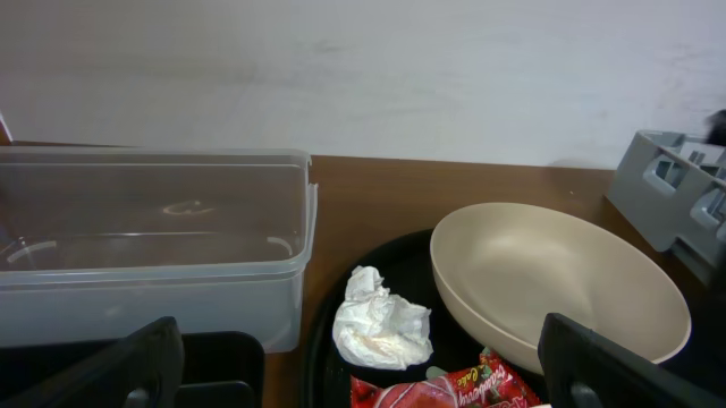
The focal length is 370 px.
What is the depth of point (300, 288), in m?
0.244
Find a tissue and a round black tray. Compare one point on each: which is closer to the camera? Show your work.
Tissue: at (381, 340), depth ≈ 28.8 cm
Round black tray: at (399, 258), depth ≈ 38.7 cm
Depths: 28.8 < 38.7
Closer to the camera: tissue
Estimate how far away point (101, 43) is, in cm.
53.4
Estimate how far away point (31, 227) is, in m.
0.374
